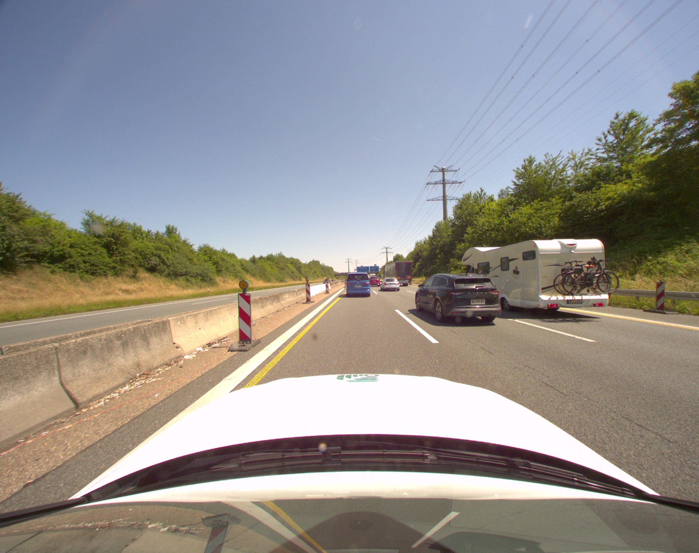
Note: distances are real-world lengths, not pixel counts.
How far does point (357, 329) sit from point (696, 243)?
19.1m

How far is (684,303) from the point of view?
10.3 m

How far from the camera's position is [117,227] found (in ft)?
106

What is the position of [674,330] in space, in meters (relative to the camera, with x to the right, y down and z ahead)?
(8.30, 1.40, 6.77)

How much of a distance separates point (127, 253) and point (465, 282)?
129ft

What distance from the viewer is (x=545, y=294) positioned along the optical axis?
8.80 meters

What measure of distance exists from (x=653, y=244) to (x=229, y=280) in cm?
5890

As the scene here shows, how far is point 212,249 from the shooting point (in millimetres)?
63898

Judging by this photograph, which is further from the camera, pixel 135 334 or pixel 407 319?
pixel 407 319

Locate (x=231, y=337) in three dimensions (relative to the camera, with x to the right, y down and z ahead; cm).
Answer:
(-321, 162, 684)

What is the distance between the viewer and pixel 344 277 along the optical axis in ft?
123

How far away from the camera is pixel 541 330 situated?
23.1 ft

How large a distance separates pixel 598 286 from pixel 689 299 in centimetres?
594

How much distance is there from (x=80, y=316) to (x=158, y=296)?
498 inches

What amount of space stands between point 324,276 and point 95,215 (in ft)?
95.4

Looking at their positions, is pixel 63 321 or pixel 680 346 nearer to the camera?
pixel 680 346

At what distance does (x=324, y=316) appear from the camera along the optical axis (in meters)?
10.1

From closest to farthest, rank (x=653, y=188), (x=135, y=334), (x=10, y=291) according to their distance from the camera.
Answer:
(x=135, y=334) < (x=653, y=188) < (x=10, y=291)

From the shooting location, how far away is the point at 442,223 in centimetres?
6750

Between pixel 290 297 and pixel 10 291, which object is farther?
pixel 10 291

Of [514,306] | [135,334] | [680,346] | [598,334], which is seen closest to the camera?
[135,334]

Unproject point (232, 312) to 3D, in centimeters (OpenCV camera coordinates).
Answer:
(-375, 113, 802)

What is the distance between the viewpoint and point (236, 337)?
22.7ft
